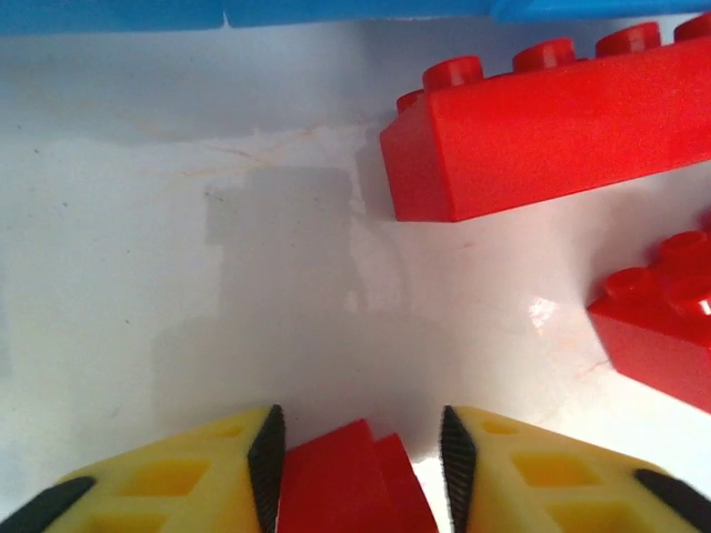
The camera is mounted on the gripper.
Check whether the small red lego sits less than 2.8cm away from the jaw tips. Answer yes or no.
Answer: yes
